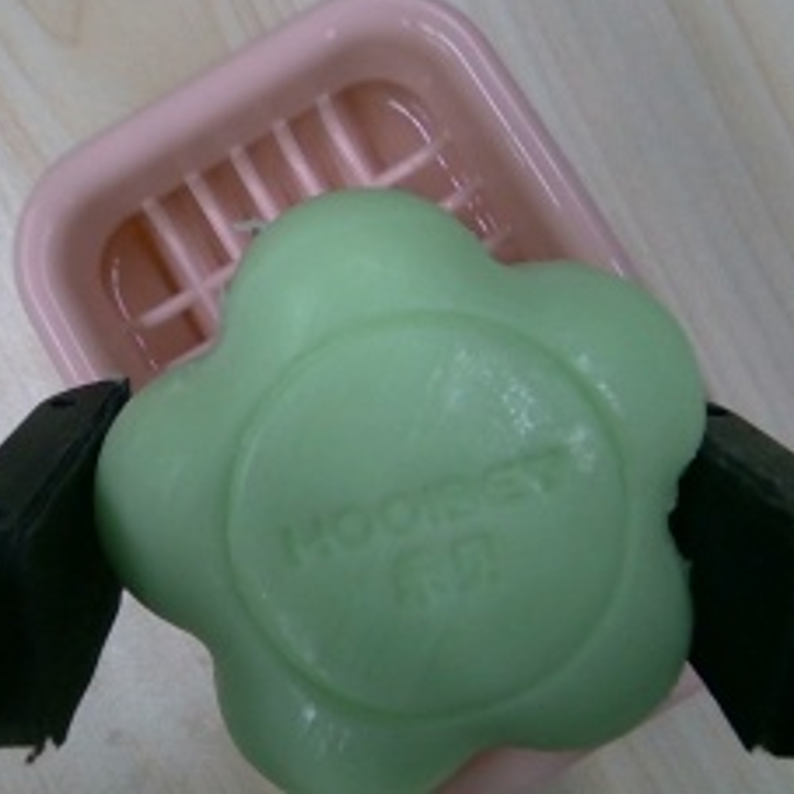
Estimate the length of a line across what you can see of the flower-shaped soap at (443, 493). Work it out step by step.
Actual size ≈ 5.9 cm
Opposite edges: (99, 493), (673, 493)
Size in the image = 673 − 99 = 574 px
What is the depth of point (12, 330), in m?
0.15
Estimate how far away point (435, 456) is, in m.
0.07
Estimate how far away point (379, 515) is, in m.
0.07
